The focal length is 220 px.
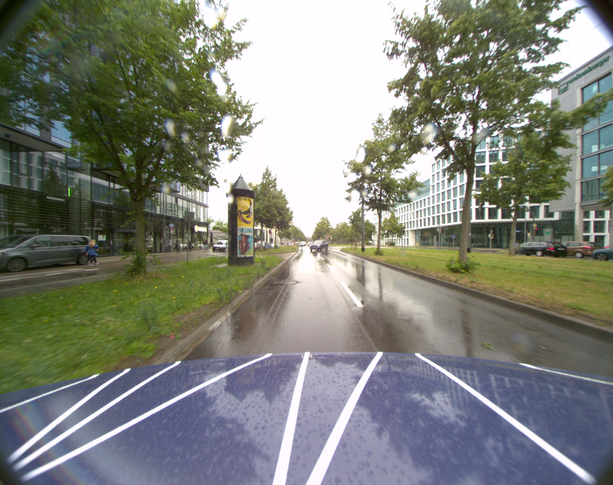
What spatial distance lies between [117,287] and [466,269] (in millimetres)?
11798

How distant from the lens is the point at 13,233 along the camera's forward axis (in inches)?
554

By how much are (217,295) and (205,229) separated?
3617 centimetres

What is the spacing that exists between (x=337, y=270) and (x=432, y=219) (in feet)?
238

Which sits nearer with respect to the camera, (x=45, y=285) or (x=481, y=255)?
(x=45, y=285)

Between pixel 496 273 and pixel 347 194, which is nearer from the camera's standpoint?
pixel 496 273

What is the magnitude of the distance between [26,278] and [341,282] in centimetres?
1400

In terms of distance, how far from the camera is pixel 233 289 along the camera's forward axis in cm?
650

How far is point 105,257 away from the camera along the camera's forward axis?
20399 millimetres

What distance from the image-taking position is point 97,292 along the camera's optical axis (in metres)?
6.23

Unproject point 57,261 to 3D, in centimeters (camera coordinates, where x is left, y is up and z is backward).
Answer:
(1435, -92, -1234)

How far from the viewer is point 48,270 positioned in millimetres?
11953

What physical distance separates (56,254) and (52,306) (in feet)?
35.7

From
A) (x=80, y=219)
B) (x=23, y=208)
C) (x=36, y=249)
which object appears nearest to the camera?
(x=36, y=249)

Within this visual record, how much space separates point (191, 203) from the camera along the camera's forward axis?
35268mm

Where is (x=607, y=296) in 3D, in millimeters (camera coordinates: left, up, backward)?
(-7788, -1324, -5589)

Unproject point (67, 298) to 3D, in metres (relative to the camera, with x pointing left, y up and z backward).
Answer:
(6.23, -1.40, -5.59)

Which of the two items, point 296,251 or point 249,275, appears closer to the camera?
point 249,275

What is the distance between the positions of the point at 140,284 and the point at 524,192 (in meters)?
24.1

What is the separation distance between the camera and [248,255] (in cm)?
1230

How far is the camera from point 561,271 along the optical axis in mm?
9656

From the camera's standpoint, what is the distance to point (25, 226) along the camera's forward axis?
613 inches

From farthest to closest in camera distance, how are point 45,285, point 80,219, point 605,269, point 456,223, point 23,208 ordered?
point 456,223 > point 80,219 > point 23,208 > point 605,269 > point 45,285
